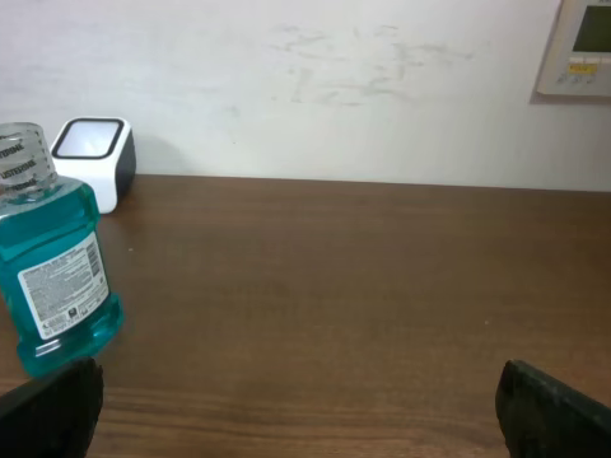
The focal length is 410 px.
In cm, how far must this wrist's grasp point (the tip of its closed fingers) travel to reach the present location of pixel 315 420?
20.6

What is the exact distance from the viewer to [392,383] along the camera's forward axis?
30.8 cm

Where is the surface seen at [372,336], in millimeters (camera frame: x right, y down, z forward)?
(56, 91, 350)

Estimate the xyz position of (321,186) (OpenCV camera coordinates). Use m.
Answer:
(0.023, -0.064, 0.621)

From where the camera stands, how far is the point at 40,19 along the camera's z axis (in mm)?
523

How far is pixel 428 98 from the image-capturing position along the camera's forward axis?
58.5cm

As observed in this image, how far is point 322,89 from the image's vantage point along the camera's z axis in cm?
57.5

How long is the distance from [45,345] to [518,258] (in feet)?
1.514

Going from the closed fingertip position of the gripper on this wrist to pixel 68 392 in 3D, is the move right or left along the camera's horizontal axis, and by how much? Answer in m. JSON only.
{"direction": "left", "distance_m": 0.045}

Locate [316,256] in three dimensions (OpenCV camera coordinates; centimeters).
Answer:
(1.1, 3.0, 45.2)

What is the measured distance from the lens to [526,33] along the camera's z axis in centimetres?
54.3

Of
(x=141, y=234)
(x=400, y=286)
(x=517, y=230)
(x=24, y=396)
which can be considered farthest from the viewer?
(x=517, y=230)

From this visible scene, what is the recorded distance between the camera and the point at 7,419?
0.212ft

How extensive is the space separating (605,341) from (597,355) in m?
0.025

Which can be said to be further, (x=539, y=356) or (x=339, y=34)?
(x=339, y=34)

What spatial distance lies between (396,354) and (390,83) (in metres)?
0.388

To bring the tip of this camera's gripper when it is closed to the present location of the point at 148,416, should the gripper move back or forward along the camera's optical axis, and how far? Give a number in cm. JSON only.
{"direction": "forward", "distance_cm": 17.8}

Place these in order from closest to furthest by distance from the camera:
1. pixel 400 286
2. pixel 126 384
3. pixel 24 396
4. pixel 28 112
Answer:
1. pixel 24 396
2. pixel 126 384
3. pixel 400 286
4. pixel 28 112

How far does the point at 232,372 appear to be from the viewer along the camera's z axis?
1.016 feet

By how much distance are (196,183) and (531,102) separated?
49.5 centimetres

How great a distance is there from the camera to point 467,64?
0.562m

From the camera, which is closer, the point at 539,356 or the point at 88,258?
the point at 88,258

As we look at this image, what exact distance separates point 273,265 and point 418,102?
1.079 feet

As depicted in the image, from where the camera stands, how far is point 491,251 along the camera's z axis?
18.95 inches

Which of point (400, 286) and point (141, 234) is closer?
point (400, 286)

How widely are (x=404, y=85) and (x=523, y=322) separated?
35.2 centimetres

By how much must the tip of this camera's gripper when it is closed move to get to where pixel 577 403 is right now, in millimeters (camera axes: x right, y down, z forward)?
(49, -4, -23)
